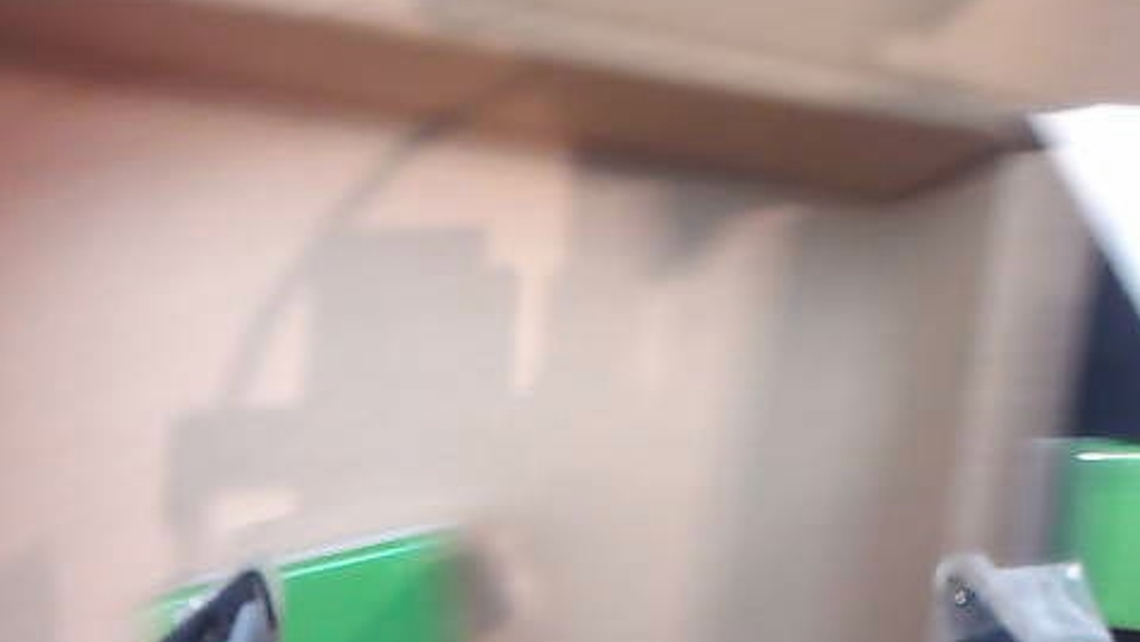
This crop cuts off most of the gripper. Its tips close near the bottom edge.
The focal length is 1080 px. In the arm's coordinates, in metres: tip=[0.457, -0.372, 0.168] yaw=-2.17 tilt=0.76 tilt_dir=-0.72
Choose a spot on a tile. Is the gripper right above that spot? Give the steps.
Tile: pixel (365, 638)
Where the gripper would land: (585, 531)
Offset right in the picture ≈ -0.035 m
Offset up in the picture ≈ -0.015 m
Picture right, in the arm's axes = (cos(yaw), sin(yaw)) = (cos(-2.17), sin(-2.17)) = (-0.564, -0.826)
Picture up, in the arm's axes = (-sin(yaw), cos(yaw)) = (0.826, -0.564)
Move = offset right * picture right + offset up * picture up = -0.035 * (-0.564, -0.826) + (-0.015) * (0.826, -0.564) = (0.007, 0.037) m
New position = tip + move = (0.457, -0.372) + (0.007, 0.037) = (0.464, -0.335) m
Length of the move = sqrt(0.007^2 + 0.037^2) = 0.038 m
Lined up (within 0.02 m)? 0.038 >= 0.02, so no
